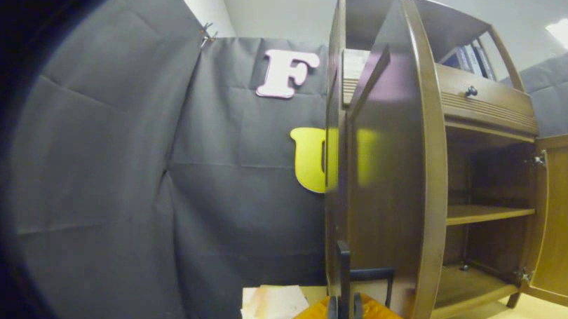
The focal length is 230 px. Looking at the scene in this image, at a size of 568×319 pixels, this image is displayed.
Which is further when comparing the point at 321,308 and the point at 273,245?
the point at 273,245

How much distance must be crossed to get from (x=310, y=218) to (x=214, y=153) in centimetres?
49.5

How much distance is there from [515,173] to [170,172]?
4.079 ft

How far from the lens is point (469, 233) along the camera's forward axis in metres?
0.615

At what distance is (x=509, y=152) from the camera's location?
435 mm

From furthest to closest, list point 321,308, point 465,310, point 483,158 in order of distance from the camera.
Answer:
point 483,158, point 465,310, point 321,308

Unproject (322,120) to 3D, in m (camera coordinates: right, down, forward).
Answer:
(0.164, -0.201, 0.974)

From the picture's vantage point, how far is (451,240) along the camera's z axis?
25.11 inches

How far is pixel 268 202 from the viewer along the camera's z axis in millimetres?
873

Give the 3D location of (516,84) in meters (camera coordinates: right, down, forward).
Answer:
(0.687, -0.318, 0.371)

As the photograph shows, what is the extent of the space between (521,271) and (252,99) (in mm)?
1277

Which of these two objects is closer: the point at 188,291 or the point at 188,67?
the point at 188,291

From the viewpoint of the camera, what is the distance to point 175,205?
2.651 feet

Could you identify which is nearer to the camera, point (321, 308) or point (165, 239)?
point (321, 308)

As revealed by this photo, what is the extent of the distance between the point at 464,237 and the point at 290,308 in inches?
29.97

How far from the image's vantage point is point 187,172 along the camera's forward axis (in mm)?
850

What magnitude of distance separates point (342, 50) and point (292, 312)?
668mm

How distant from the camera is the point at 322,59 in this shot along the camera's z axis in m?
1.045

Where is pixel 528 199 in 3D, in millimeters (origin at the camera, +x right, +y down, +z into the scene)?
(674, 106, 330)

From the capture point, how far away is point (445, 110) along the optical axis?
13.59 inches

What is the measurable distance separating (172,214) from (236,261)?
33.1cm

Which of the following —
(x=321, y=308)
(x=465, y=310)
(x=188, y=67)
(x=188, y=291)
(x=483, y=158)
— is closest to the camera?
(x=321, y=308)

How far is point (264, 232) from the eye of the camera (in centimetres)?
84.5
